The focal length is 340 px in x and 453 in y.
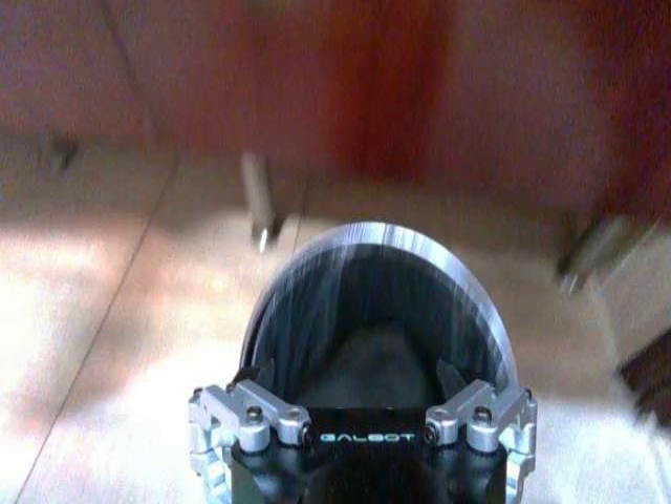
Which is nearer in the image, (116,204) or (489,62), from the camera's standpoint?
(489,62)

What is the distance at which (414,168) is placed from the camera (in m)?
0.48

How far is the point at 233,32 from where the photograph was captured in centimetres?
39.0

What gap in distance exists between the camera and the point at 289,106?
1.448 feet

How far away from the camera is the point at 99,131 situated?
0.50 m

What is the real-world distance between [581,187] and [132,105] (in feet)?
2.04

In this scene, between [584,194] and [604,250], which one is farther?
[604,250]

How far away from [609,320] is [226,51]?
74.3cm

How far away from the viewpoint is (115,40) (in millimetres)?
413

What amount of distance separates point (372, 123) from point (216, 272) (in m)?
0.40

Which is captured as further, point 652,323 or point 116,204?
point 116,204

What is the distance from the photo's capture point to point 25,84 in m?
0.47

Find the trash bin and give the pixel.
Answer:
(315,289)

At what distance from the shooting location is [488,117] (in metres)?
0.42

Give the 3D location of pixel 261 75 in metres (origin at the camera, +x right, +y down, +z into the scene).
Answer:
(-0.095, -0.168, 0.420)

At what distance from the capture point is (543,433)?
554 millimetres

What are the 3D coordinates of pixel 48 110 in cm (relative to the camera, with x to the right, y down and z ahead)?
(-41.5, -15.8, 48.8)

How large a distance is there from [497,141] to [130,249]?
0.68m
